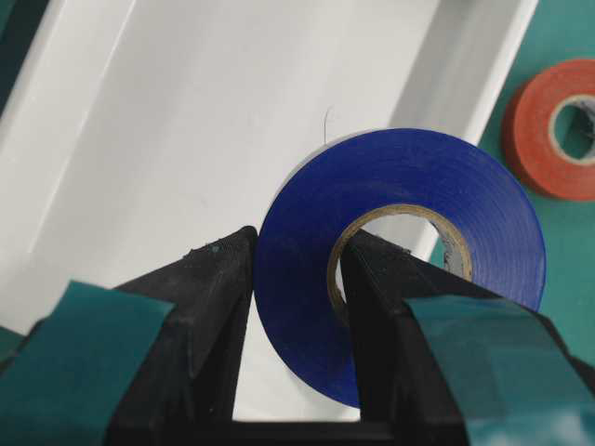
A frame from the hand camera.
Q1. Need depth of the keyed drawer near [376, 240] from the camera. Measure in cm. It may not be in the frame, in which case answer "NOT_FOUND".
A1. NOT_FOUND

